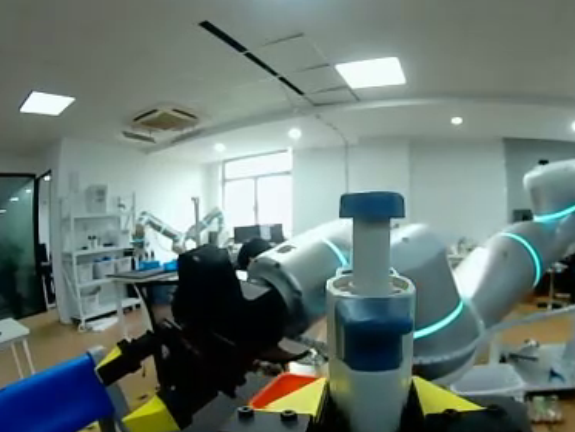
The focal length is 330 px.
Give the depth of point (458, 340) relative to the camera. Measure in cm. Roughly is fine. approx. 27 cm
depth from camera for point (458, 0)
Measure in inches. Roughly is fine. approx. 64 in
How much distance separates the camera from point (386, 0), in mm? approx. 1798 mm
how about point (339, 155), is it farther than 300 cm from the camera yes
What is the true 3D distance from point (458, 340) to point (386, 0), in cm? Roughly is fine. approx. 225 cm
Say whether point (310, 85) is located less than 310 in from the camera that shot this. yes
